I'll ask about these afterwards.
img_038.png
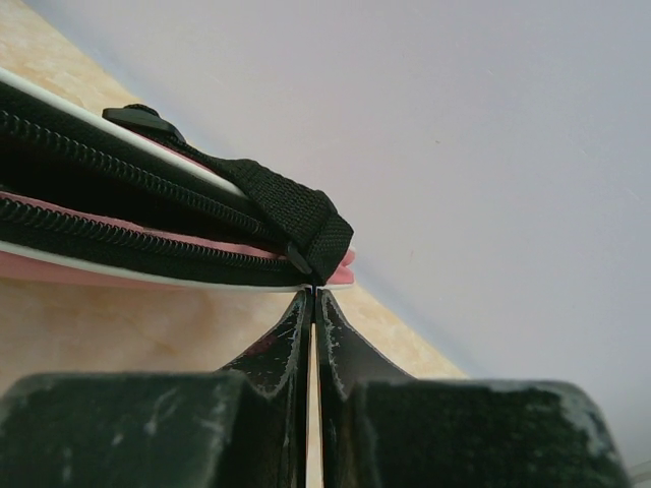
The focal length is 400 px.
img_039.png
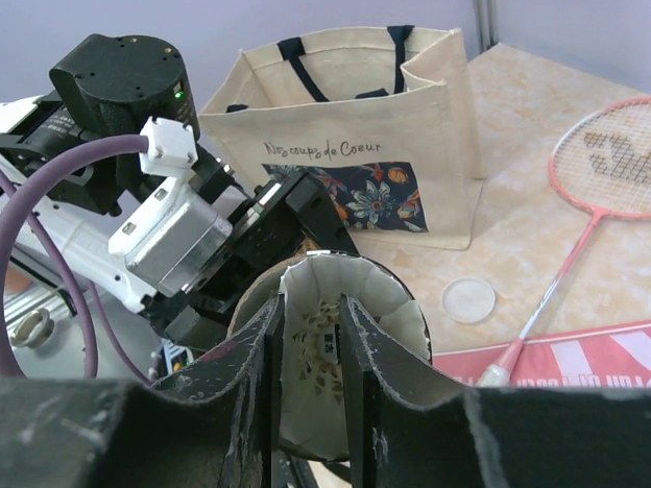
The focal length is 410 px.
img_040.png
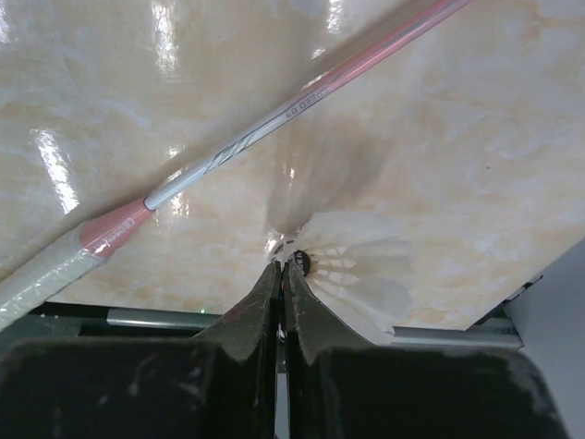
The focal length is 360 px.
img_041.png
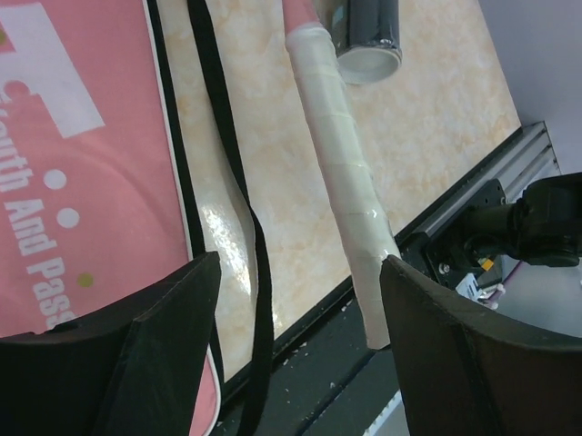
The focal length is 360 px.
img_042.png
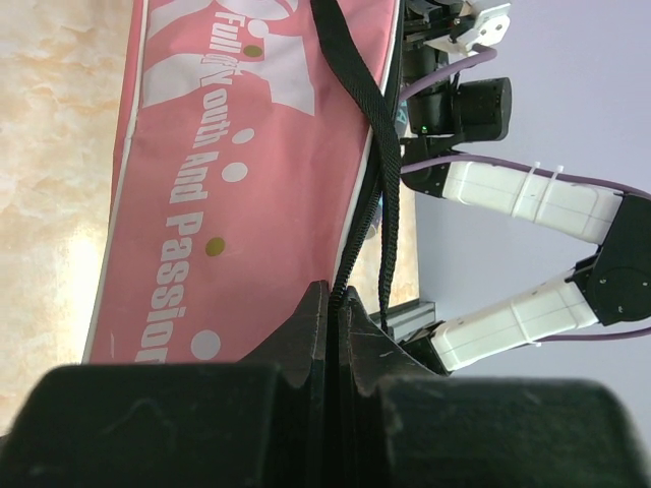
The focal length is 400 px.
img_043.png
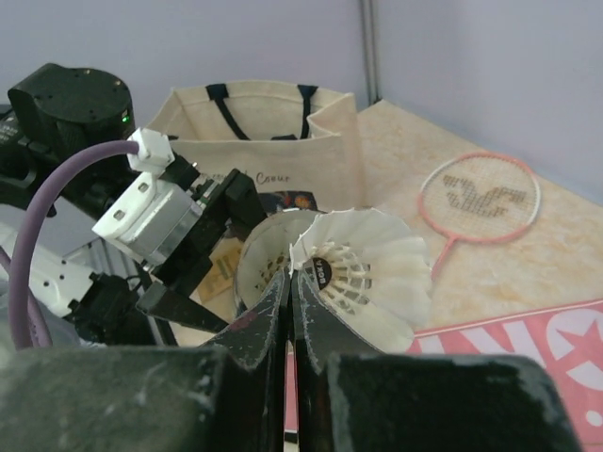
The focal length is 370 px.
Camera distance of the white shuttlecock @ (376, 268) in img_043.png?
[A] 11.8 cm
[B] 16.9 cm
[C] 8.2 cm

[B]

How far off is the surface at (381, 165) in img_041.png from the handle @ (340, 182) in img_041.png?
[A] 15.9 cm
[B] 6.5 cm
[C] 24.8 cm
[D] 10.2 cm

[C]

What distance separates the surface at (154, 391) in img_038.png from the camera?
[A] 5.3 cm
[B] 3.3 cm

[B]

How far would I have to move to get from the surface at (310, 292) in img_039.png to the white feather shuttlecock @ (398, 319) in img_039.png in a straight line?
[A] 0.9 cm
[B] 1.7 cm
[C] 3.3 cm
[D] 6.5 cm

[C]

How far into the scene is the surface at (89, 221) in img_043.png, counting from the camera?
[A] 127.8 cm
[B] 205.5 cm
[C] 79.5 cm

[C]

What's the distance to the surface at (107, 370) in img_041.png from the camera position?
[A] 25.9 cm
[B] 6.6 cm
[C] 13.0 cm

[B]

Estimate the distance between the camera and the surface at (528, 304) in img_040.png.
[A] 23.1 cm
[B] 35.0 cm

[B]

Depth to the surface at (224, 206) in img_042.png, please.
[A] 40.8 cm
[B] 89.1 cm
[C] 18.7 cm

[C]

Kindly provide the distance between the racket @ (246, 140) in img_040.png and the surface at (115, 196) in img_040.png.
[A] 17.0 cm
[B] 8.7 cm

[B]

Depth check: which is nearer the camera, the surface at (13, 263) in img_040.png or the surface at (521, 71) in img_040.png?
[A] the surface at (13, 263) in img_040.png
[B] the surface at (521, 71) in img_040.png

[B]

